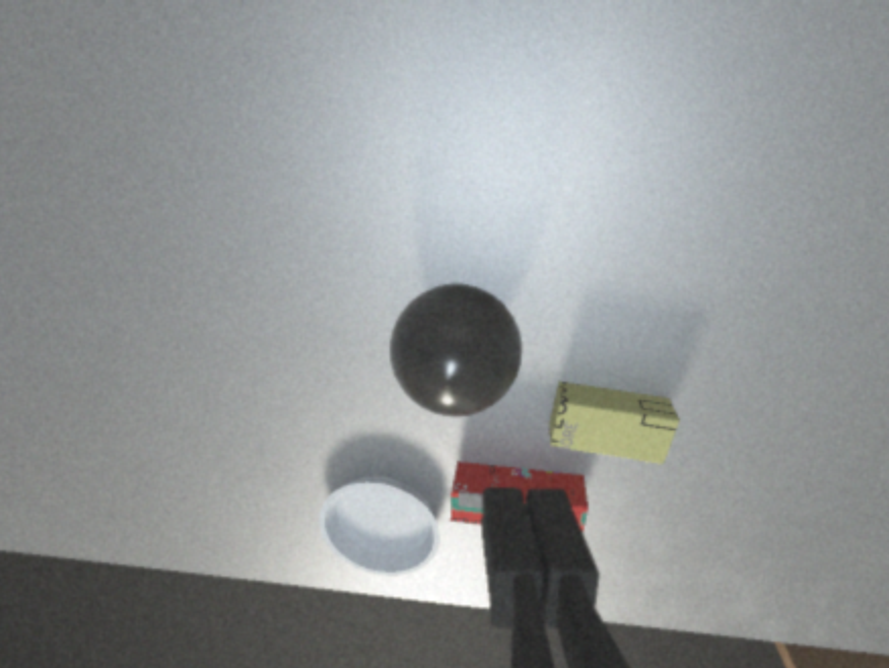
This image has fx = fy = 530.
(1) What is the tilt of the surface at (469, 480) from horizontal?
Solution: 90°
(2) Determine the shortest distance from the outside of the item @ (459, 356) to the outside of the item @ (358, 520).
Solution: 0.085 meters
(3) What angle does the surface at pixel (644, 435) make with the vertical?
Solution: 90°
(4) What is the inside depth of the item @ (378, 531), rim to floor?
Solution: 0.011 meters
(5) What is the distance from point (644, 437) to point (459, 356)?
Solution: 0.120 meters
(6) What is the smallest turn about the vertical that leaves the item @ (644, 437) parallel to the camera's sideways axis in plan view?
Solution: 6°
